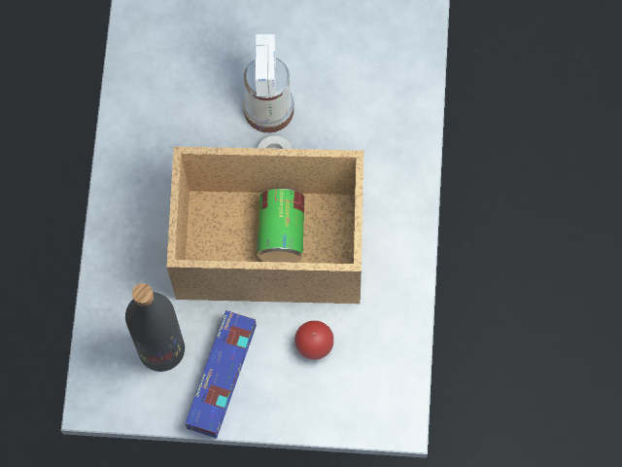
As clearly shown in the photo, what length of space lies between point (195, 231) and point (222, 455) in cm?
80.3

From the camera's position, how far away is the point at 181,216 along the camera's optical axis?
287.1cm

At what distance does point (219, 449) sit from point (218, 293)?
2.682 feet

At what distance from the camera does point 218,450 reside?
11.950 feet

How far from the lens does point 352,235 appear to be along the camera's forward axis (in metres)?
2.968

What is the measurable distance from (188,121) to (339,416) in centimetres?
57.0

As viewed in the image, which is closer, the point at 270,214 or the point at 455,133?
the point at 270,214

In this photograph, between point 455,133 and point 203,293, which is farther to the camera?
point 455,133

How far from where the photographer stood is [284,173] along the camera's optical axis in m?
2.910

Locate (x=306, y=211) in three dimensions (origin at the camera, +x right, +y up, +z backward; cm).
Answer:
(-0.7, 3.6, -298.4)

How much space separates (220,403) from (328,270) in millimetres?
279

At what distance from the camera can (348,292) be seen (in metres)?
2.875

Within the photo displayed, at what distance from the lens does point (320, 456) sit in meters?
3.635

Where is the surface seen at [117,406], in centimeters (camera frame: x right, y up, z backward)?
(-31.0, -27.6, -288.2)

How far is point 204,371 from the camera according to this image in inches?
112.61

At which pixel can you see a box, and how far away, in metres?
[265, 64], 2.842 metres

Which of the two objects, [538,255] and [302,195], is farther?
[538,255]

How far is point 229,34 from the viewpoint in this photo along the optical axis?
3096 millimetres
